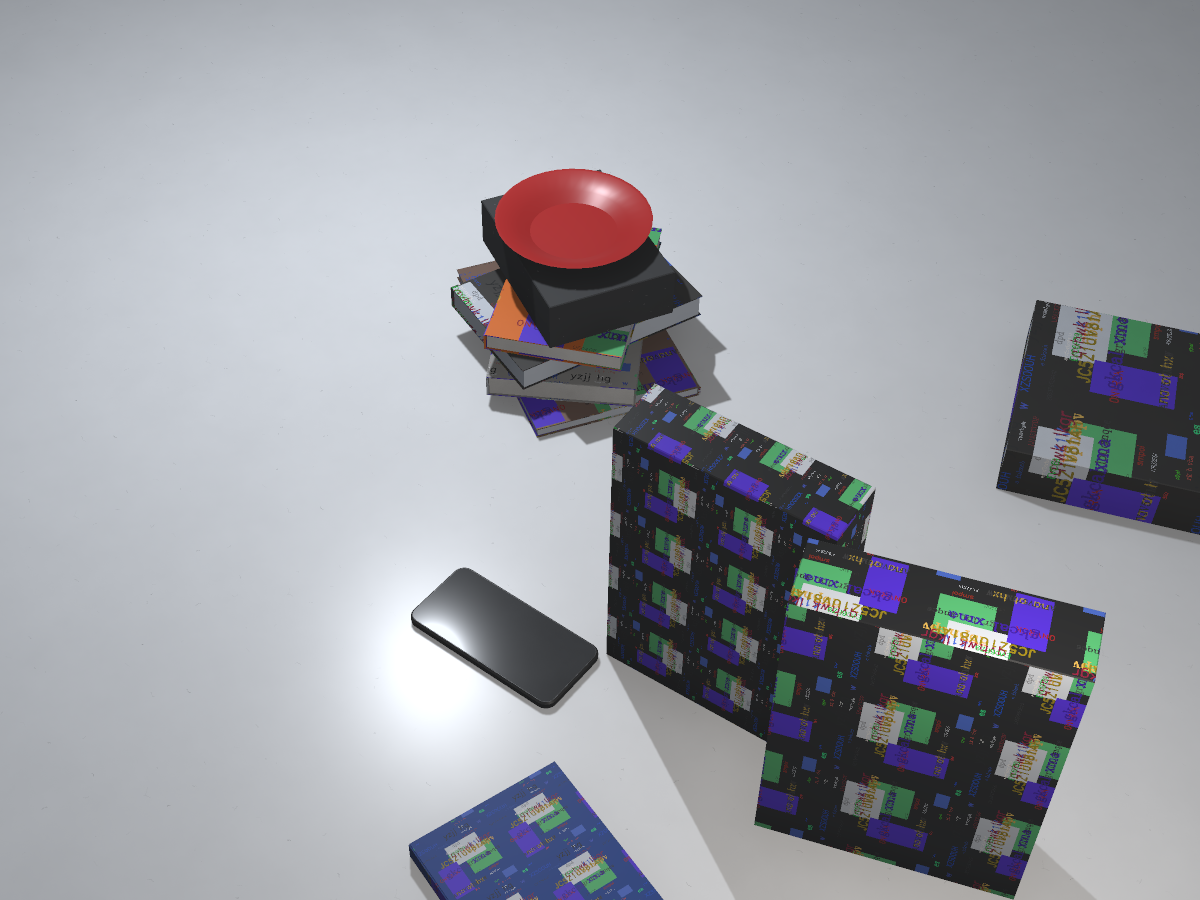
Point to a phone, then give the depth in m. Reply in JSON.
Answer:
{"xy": [505, 637], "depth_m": 1.409}

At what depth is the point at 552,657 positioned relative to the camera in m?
1.396

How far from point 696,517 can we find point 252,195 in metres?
0.794

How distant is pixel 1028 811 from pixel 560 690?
381 millimetres

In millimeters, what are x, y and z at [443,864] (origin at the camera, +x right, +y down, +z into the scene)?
(-113, 300, 1255)

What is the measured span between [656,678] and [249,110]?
88.4cm

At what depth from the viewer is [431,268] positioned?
1.737 metres

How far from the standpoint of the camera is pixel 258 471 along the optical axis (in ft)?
5.061

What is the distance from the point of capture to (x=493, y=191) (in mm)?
1824

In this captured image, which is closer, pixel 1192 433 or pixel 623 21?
pixel 1192 433

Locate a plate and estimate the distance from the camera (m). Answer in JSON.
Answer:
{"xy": [573, 218], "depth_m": 1.592}

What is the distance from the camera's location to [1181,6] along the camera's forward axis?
209.3cm

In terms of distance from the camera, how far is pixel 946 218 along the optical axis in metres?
1.805

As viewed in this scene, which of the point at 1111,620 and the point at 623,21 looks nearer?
the point at 1111,620

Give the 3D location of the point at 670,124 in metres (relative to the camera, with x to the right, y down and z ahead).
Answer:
(0.078, -0.359, 1.911)

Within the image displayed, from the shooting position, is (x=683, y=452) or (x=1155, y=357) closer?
(x=683, y=452)

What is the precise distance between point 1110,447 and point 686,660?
0.443 metres

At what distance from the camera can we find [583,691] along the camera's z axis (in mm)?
1383

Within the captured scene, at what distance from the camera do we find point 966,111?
6.354 ft
